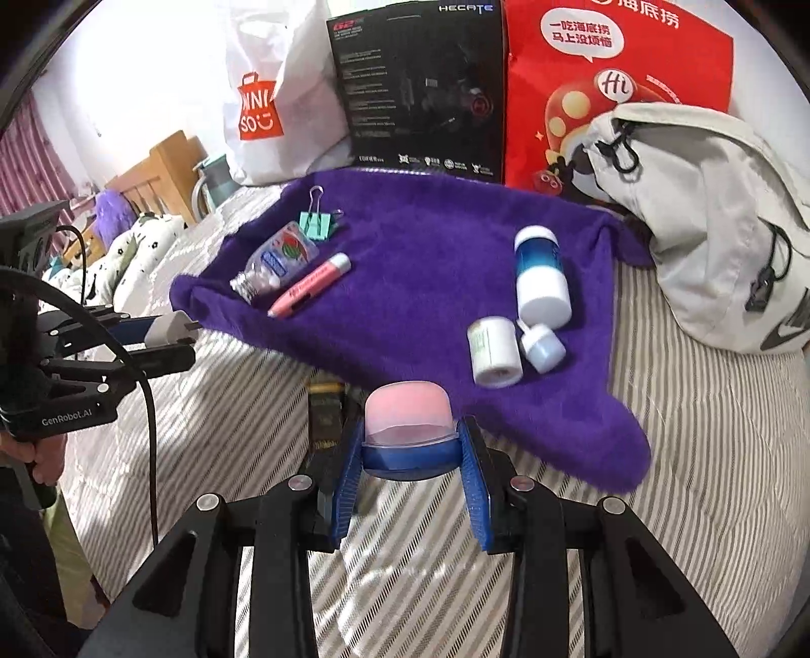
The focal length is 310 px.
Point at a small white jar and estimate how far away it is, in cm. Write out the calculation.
Position in the image: (494, 352)
Edges: (471, 355), (518, 349)
Span in pixels = sqrt((518 - 471)^2 + (355 - 349)^2) = 47 px
Physical span: about 2.7 cm
Distance = focal length * physical span / span in pixels = 310 * 2.7 / 47 = 17.8 cm
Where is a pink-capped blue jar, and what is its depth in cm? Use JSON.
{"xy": [408, 430], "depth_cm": 10.6}
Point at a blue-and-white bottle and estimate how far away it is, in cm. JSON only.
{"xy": [539, 276], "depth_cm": 18.4}
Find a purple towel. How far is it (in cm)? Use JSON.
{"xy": [431, 263], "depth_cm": 24.9}
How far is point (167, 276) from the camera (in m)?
0.33
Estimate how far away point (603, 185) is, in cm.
19.5
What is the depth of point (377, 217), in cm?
29.9
